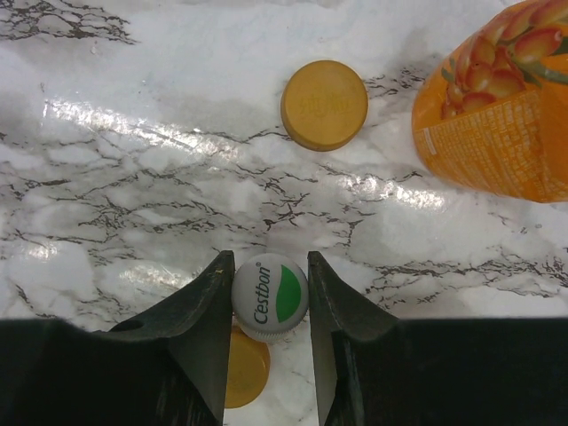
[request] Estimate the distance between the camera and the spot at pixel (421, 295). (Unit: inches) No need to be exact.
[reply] Around 7 in.
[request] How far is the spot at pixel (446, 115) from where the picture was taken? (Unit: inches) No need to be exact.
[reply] Around 5 in.
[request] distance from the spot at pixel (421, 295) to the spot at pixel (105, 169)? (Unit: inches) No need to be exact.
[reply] Around 7 in.
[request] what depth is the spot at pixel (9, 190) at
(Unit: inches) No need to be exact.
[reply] Around 7 in.
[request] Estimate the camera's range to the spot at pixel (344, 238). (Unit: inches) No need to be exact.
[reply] Around 7 in.
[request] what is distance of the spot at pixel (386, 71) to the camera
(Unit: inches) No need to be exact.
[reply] Around 7 in.
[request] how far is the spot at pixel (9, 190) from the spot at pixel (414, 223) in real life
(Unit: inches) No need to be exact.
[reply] Around 8 in.
